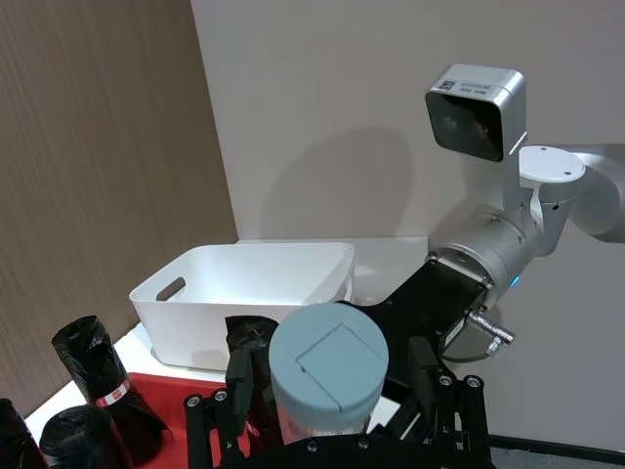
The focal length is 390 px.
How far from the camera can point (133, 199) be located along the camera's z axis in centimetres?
67.7

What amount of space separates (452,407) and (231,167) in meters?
0.90

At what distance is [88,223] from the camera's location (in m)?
0.59

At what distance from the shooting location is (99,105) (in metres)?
0.61

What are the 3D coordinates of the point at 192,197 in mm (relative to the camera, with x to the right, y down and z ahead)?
(-269, -70, 849)

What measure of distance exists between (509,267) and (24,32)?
634 mm

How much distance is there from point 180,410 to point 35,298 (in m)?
0.26

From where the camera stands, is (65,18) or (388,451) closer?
(388,451)

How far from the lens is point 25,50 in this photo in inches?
19.76

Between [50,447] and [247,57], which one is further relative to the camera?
[247,57]

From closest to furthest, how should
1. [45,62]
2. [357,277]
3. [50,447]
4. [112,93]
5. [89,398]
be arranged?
[50,447] < [89,398] < [45,62] < [112,93] < [357,277]

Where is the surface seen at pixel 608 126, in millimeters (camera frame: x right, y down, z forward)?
(587, -205, 760)

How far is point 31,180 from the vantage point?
50.5cm

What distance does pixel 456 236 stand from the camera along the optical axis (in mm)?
272

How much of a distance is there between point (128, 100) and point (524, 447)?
1.35m

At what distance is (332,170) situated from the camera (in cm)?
91.6

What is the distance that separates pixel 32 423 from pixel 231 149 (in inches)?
26.24

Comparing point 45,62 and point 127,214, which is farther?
point 127,214

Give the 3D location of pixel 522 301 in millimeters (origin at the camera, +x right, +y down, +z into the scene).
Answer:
(507, 175, 929)

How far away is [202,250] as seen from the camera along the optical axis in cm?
68.1

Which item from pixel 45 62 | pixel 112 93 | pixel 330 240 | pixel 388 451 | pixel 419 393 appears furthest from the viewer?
pixel 330 240

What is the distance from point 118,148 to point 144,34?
9.19 inches

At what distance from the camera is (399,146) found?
861mm
